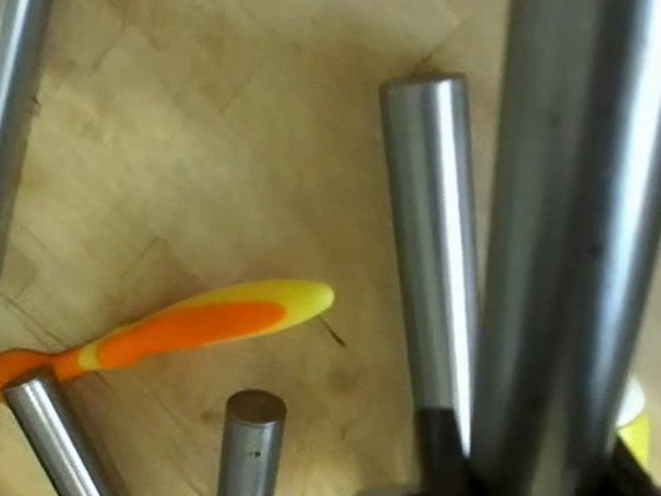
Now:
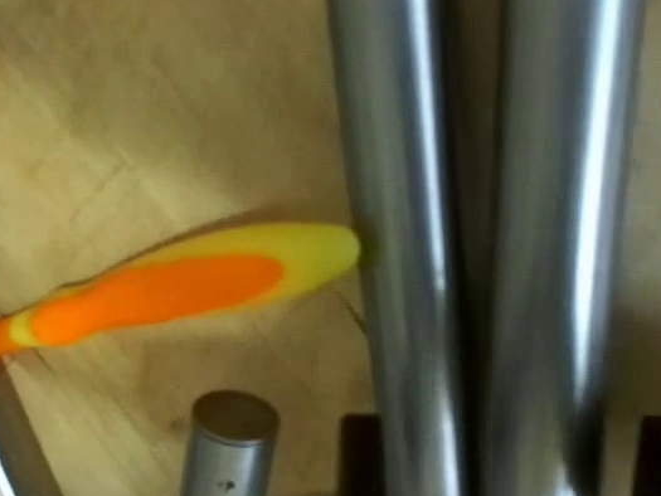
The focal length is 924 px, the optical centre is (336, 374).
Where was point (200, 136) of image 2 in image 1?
[213, 218]
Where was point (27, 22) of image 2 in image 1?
[82, 146]
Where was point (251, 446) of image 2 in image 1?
[269, 426]
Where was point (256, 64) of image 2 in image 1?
[250, 171]
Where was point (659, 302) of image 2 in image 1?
hidden
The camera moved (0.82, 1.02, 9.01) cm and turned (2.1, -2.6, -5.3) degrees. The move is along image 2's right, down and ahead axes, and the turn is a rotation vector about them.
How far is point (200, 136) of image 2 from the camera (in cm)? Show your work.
Same point in image 1: (213, 218)
Lens distortion: small
Corrected for the turn = (213, 218) rotated by (-2.1, 2.6, 5.3) degrees = (269, 245)
Parallax in y = 245 − 136 = 109 px
Pixels from centre = 245 − 374 = -129 px
Depth = (focal length × move down − pixels from centre × move ahead) / parallax = (924 × 1.02 − (-129) × 9.01) / 109 = (942.48 − (-1162.29)) / 109 = 2104.77 / 109 = 19.3 cm
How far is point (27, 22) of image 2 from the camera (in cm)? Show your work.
Same point in image 1: (82, 146)
Lens distortion: small
Corrected for the turn = (82, 146) rotated by (-2.1, 2.6, 5.3) degrees = (149, 164)
Parallax in y = 164 − 22 = 142 px
Pixels from centre = 164 − 374 = -210 px
Depth = (focal length × move down − pixels from centre × move ahead) / parallax = (924 × 1.02 − (-210) × 9.01) / 142 = (942.48 − (-1892.1)) / 142 = 2834.58 / 142 = 20.0 cm
